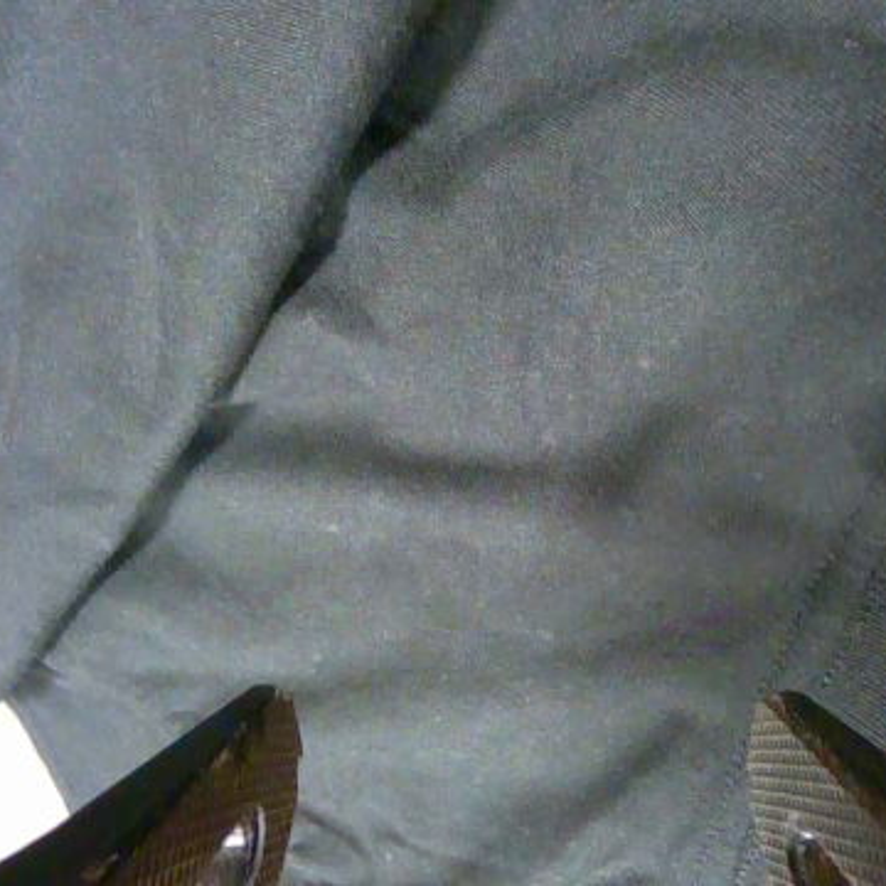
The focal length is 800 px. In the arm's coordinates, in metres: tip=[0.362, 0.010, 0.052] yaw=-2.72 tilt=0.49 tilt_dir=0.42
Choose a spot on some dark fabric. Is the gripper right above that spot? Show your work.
Dark fabric: at (525, 372)
Spot straight below the gripper: (685, 506)
Gap right in the picture ~ -0.033 m
Gap up in the picture ~ 0.020 m
Picture right, in the arm's axes = (cos(yaw), sin(yaw)) = (cos(-2.72), sin(-2.72)) = (-0.912, -0.409)
Picture up, in the arm's axes = (-sin(yaw), cos(yaw)) = (0.409, -0.912)
Move = gap right * picture right + gap up * picture up = -0.033 * (-0.912, -0.409) + 0.020 * (0.409, -0.912) = (0.038, -0.005) m
Goal = tip + move = (0.362, 0.010) + (0.038, -0.005) = (0.400, 0.005) m
Length of the move = sqrt(0.038**2 + (-0.005)**2) = 0.038 m
Lined up (within 0.02 m)? 0.038 >= 0.02, so no
